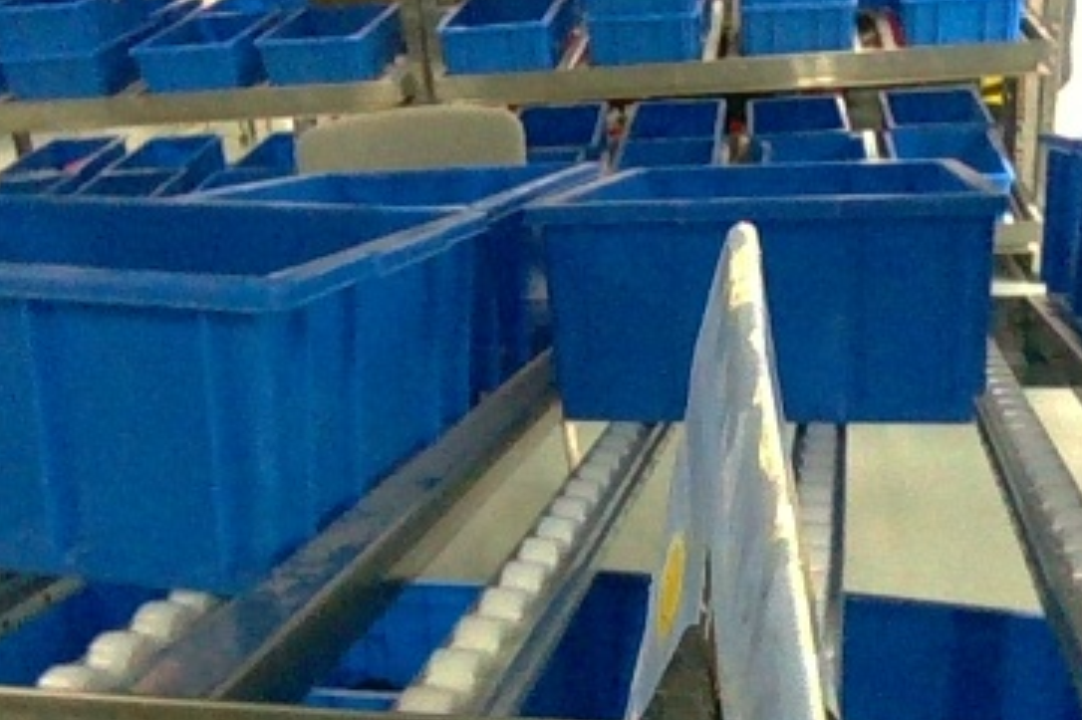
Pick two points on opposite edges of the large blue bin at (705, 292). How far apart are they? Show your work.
Real size: about 30.5 cm
Edges: (551, 292), (987, 292)
Size in the image = 987 - 551 = 436 px
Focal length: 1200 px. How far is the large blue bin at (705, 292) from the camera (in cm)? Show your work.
Depth = focal length * real size / size in the image = 1200 * 30.5 / 436 = 83.9 cm
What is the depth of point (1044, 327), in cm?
118.2
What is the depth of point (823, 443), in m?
0.857
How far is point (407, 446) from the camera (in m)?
0.766
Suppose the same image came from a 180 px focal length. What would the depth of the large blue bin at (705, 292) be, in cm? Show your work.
Depth = focal length * real size / size in the image = 180 * 30.5 / 436 = 12.6 cm
